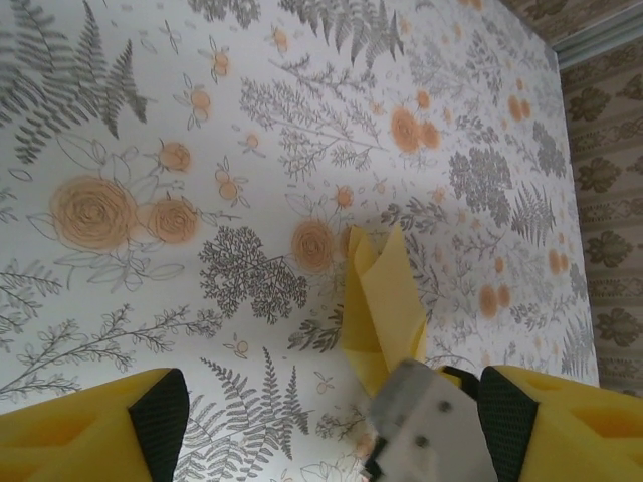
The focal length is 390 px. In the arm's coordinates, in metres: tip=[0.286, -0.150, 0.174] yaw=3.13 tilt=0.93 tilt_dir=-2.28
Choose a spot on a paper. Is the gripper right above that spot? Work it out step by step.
Paper: at (385, 316)
Where the gripper would land: (142, 353)
Offset right in the image ≈ 0.182 m
Offset up in the image ≈ 0.020 m
Image right, in the arm's axes = (cos(yaw), sin(yaw)) = (cos(3.13), sin(3.13)) = (-1.000, 0.012)
Image up, in the arm's axes = (-sin(yaw), cos(yaw)) = (-0.012, -1.000)
Move = offset right × image right + offset up × image up = 0.182 × (-1.000, 0.012) + 0.020 × (-0.012, -1.000) = (-0.182, -0.018) m
Goal = tip + move = (0.286, -0.150) + (-0.182, -0.018) = (0.104, -0.168) m
Distance to move = √((-0.182)² + (-0.018)²) = 0.183 m
Lined up (within 0.02 m)? 0.183 ≥ 0.02, so no
